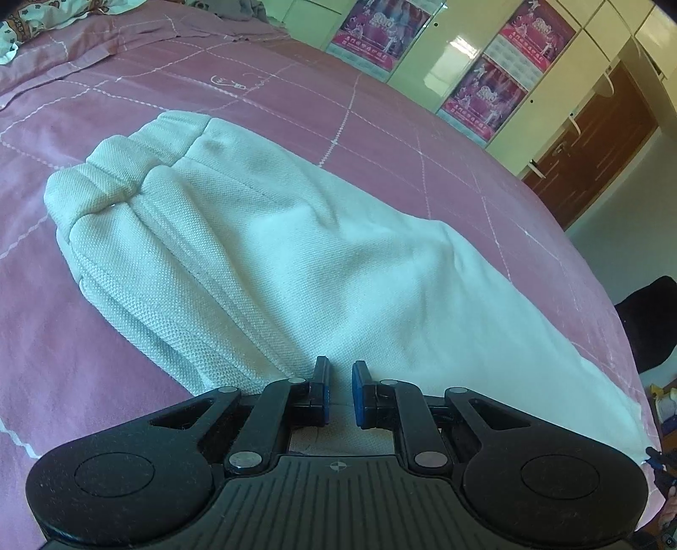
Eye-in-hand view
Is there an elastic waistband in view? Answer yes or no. Yes.
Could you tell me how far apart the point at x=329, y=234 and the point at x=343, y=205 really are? Roughly 6.6 cm.
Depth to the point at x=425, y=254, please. Roughly 27.4 cm.
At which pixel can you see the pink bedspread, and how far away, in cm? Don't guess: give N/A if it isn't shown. x=381, y=127, 54.2 cm
